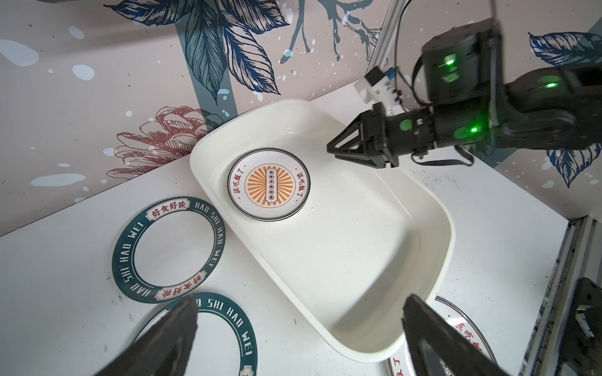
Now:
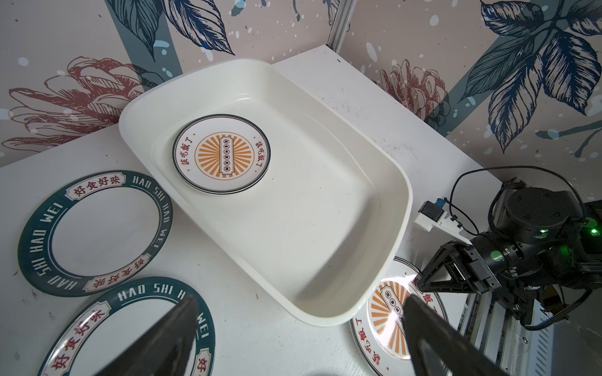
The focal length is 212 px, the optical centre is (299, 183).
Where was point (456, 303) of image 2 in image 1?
[511, 357]
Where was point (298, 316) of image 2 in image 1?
[336, 347]
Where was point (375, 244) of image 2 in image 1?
[415, 281]
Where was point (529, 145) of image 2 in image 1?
[599, 180]
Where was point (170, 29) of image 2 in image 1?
[231, 79]
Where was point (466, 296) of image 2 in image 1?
[524, 352]
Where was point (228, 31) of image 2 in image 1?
[276, 76]
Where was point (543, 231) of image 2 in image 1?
moved
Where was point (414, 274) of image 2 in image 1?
[458, 317]
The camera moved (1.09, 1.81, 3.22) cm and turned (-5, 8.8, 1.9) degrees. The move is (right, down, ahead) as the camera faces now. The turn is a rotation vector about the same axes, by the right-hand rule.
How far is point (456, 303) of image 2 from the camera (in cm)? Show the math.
In image 1: (511, 357)
Lens distortion: small, but non-square pixels can throw off triangulation
Depth ≈ 39.8 cm
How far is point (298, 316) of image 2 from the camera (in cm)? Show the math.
In image 1: (336, 347)
Lens distortion: small, but non-square pixels can throw off triangulation
Depth ≈ 24.8 cm
